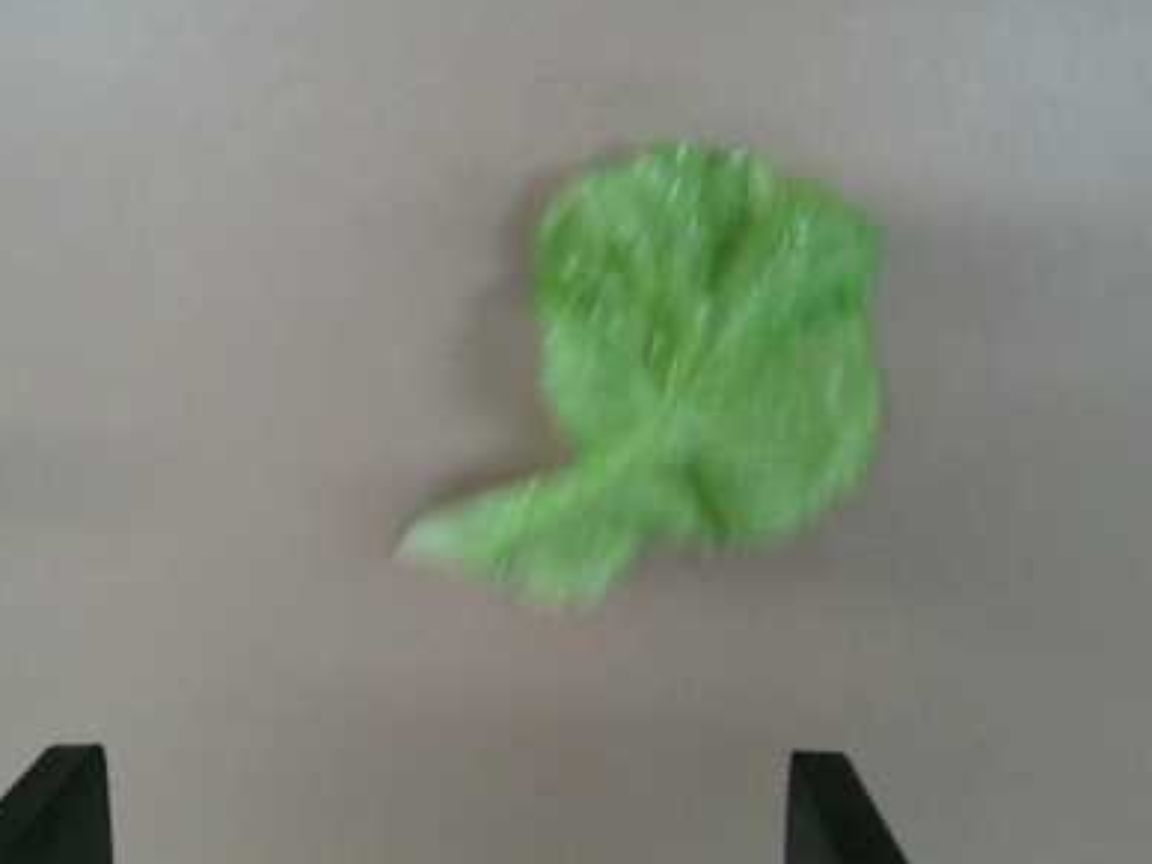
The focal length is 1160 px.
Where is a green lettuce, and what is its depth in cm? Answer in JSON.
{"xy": [705, 372], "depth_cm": 35.6}
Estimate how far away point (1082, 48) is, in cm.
35.4
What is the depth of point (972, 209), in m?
0.363
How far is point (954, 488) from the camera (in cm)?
38.5
